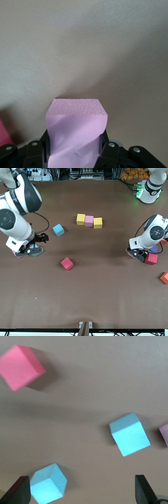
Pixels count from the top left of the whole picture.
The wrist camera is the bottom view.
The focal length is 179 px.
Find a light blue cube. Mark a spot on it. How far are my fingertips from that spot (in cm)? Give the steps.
Where the fingertips would meet: at (82, 477), depth ≈ 16.4 cm
Light blue cube: at (129, 433), depth ≈ 35.5 cm
Forward = object depth - fingertip depth = 35.5 - 16.4 = 19.1 cm
Right of the fingertips ≈ 8.1 cm
Down from the fingertips ≈ -1.8 cm
Total distance = √(forward² + right² + down²) = √(19.1² + 8.1² + (-1.8)²) = 20.8 cm
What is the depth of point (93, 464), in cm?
44.5
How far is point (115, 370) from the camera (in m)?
0.376
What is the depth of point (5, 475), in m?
0.457
